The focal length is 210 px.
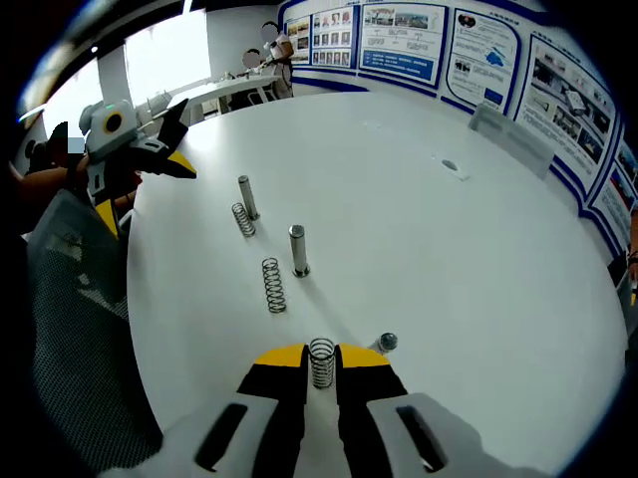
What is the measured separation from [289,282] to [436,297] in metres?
0.146

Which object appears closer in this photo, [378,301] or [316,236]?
[378,301]

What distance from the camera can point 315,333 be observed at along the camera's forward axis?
0.165 m

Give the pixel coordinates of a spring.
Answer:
[322, 349]

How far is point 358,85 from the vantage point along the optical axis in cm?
216.5

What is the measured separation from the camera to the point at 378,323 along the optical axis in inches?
6.74

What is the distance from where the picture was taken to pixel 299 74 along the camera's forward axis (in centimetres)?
288.7

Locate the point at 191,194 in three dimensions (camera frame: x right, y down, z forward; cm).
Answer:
(-21.0, -8.4, 28.5)

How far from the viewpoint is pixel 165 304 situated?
6.75 inches

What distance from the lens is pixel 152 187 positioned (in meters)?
0.310

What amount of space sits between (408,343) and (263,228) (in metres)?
0.194

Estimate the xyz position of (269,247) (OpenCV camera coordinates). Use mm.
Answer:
(-57, 1, 221)

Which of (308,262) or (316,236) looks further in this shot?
(316,236)

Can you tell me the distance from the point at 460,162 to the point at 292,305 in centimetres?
46.9

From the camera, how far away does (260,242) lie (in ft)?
0.739

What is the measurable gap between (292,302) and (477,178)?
1.448 feet

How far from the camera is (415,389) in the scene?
0.131m

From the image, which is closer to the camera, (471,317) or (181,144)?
(471,317)
